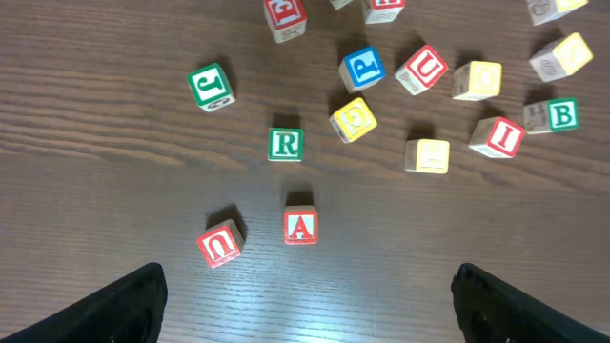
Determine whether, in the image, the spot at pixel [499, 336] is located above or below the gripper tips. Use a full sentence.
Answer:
In the image, the spot at pixel [499, 336] is below the gripper tips.
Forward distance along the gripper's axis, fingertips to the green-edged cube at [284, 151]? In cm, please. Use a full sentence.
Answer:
The approach depth from the fingertips to the green-edged cube at [284, 151] is about 18.3 centimetres.
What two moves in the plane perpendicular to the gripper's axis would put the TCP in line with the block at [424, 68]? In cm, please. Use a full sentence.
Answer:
Move the gripper 10.7 centimetres to the right and 3.4 centimetres up.
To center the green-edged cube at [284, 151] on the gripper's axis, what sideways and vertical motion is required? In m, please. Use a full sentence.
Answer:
Move the gripper 0.020 metres to the left and 0.032 metres down.
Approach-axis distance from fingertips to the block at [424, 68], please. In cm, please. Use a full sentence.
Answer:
The approach-axis offset between the TCP and the block at [424, 68] is 22.3 centimetres.
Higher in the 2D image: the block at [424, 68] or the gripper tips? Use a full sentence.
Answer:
The block at [424, 68] is higher in the 2D image.
